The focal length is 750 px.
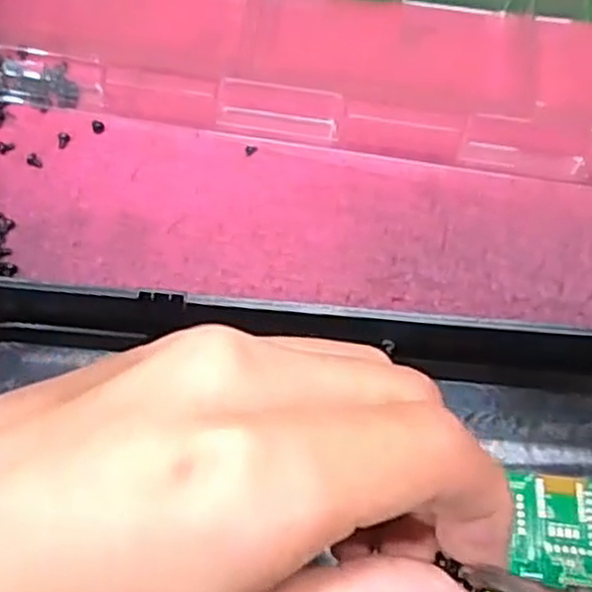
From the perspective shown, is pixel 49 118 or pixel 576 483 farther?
pixel 49 118

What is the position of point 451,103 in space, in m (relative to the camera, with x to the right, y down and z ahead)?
(0.066, -0.082, 0.326)

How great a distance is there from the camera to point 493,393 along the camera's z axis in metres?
0.278

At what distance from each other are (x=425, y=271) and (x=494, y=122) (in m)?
0.076

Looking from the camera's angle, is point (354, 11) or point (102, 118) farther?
point (354, 11)

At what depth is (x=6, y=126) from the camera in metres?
0.304

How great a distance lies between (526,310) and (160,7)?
0.206 meters

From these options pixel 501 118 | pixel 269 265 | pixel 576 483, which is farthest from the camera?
pixel 501 118

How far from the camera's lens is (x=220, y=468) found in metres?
0.117

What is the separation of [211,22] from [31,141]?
9.9 centimetres

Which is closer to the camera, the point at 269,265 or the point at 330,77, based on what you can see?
the point at 269,265

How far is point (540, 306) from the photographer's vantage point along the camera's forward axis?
29.9cm

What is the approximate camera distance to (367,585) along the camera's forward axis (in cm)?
15.6

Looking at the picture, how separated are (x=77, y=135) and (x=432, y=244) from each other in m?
0.152

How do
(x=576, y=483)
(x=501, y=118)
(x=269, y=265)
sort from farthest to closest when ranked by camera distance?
(x=501, y=118), (x=269, y=265), (x=576, y=483)

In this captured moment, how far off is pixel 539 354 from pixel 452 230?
57mm

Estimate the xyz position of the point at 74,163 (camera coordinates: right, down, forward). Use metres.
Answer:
(-0.092, -0.055, 0.301)

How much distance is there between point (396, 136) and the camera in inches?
12.54

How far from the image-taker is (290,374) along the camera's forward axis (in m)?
0.141

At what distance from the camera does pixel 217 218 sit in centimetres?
29.9

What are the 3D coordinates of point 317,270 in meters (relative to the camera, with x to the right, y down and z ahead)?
(0.008, -0.010, 0.294)

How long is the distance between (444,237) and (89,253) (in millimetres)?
140

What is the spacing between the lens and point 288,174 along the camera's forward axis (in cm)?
30.9
